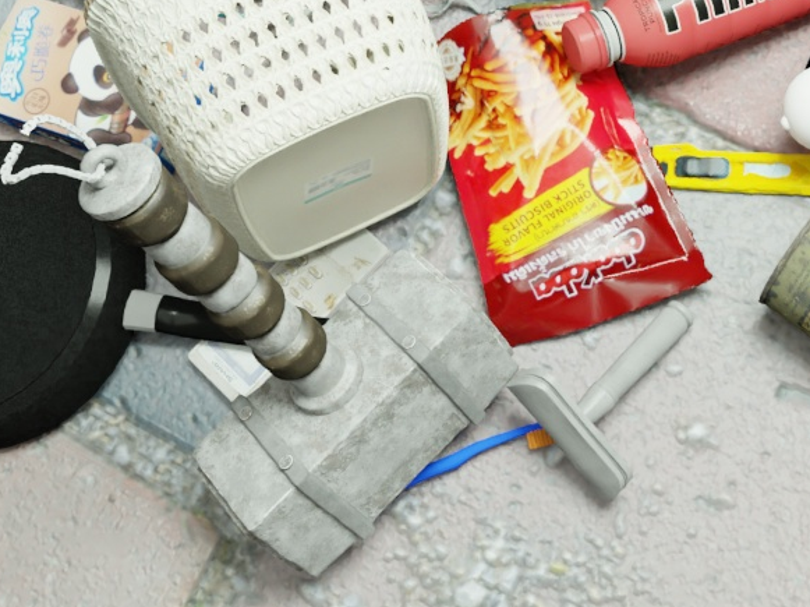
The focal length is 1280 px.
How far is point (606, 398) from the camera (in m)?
0.741
